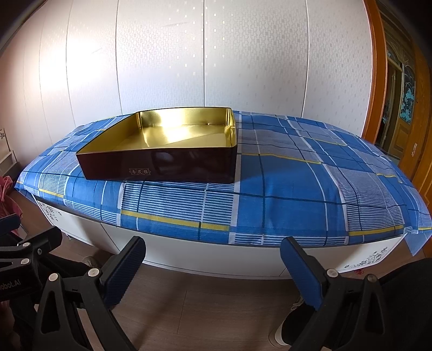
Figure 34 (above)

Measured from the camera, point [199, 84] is 53.6 centimeters away.
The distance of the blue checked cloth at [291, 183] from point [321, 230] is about 7.7 centimeters.
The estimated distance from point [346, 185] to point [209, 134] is 31.2 centimeters.
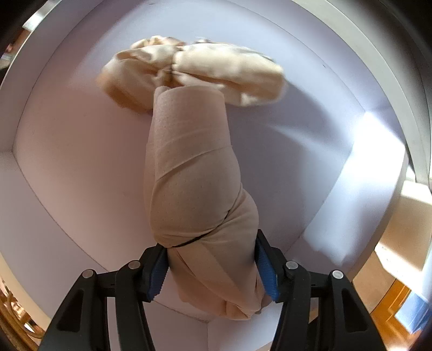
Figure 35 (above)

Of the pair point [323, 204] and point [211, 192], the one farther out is point [323, 204].
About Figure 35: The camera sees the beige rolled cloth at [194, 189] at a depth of 8.0 centimeters.
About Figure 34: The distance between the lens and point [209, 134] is 38.2 centimeters.
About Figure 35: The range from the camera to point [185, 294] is 9.8 centimeters.
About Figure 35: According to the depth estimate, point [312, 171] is 12.8 centimeters from the camera.
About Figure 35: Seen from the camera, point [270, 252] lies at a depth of 8.4 centimeters.
